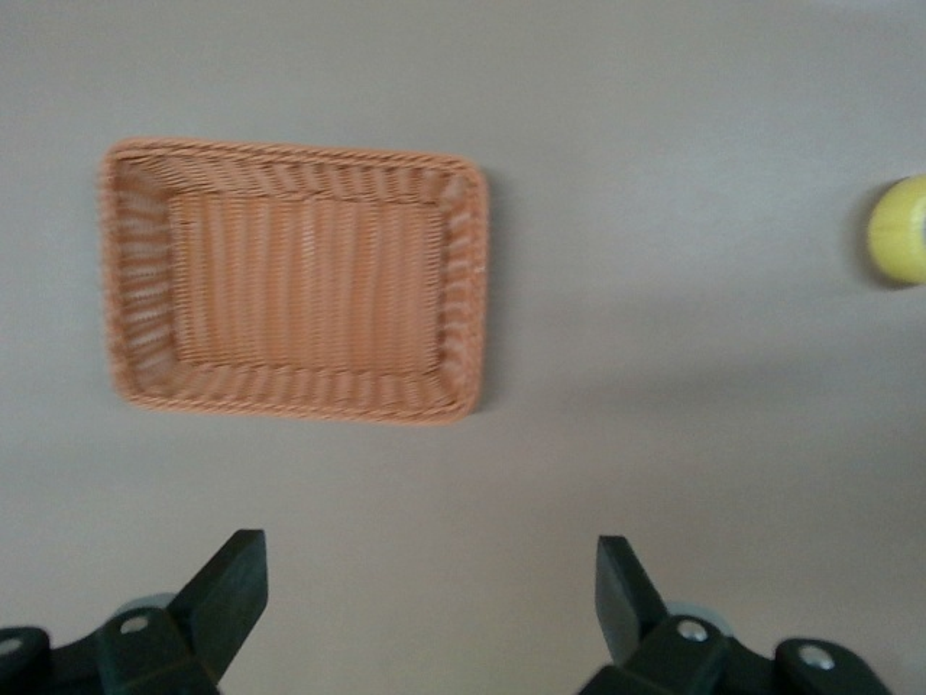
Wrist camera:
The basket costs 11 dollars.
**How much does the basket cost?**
11 dollars

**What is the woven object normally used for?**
Holding or storing small items

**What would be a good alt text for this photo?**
An empty woven basket and a partly visible yellow object on a plain grey surface, with black gripper jaws at the bottom edge.

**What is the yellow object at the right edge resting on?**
A plain grey surface

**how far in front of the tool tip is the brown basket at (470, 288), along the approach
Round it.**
Approx. 36 centimeters.

